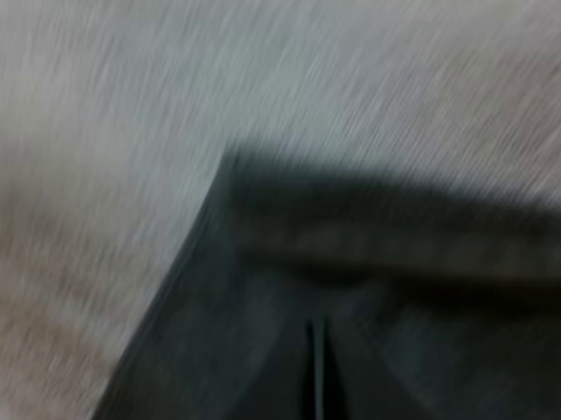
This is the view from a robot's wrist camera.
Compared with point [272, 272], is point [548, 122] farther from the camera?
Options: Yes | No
No
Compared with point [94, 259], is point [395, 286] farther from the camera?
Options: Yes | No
No
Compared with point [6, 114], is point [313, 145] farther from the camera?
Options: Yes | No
No
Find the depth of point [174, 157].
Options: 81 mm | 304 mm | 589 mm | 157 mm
304 mm
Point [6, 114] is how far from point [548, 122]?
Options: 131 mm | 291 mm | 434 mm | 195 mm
291 mm
